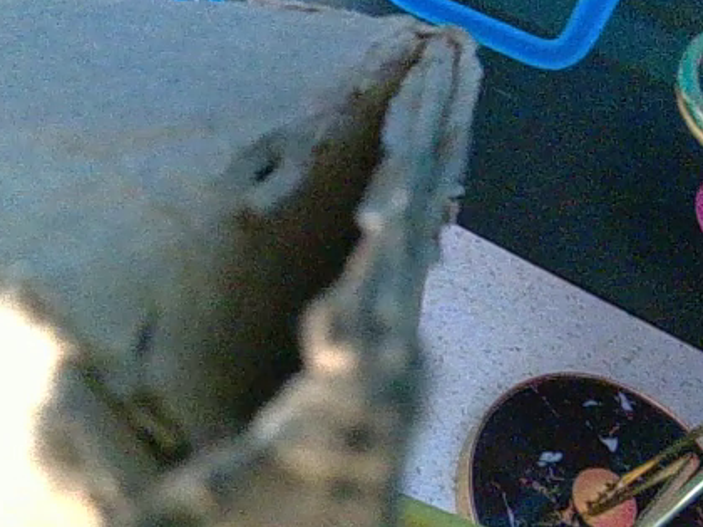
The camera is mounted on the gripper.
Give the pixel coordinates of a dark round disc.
601,480
